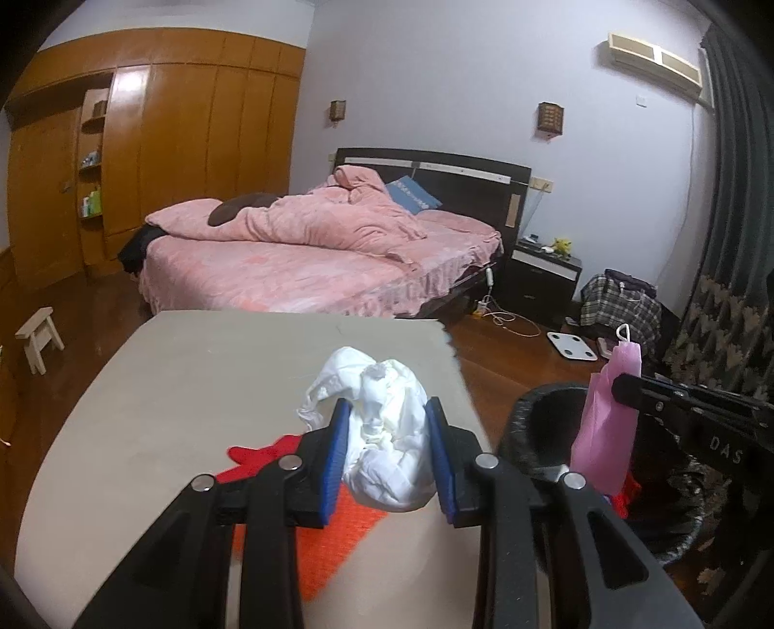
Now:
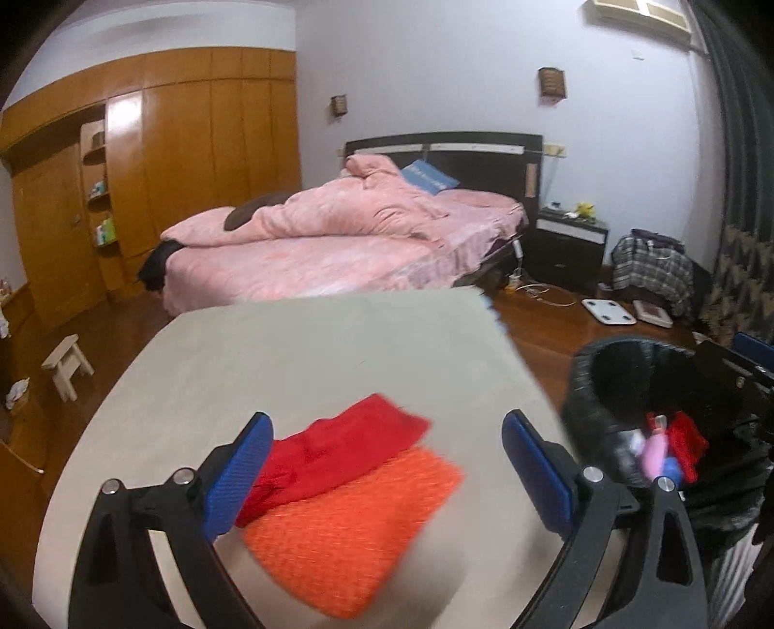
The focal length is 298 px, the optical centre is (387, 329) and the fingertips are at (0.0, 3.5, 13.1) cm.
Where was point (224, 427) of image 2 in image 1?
[204, 433]
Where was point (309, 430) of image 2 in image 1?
[277, 445]
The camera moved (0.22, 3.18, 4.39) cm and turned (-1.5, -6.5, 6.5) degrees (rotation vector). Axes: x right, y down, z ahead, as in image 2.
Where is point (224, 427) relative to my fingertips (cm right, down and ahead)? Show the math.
In image 1: (204, 433)
Lens distortion: too large to triangulate
Estimated depth ≈ 25.8 cm
Right of the camera ≈ -16.6 cm
Down from the camera ≈ 10.0 cm
From the fingertips = (right, down, depth) − fingertips = (-16.6, 10.0, 25.8) − (0.0, 3.5, 13.1) = (-16.6, 6.5, 12.7) cm
Between the fingers? no
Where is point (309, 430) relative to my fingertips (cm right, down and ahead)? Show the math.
In image 1: (277, 445)
Lens distortion: too large to triangulate
Estimated depth ≈ 24.0 cm
Right of the camera ≈ -6.7 cm
Down from the camera ≈ 8.7 cm
From the fingertips = (right, down, depth) − fingertips = (-6.7, 8.7, 24.0) − (0.0, 3.5, 13.1) = (-6.7, 5.2, 10.9) cm
Between the fingers? no
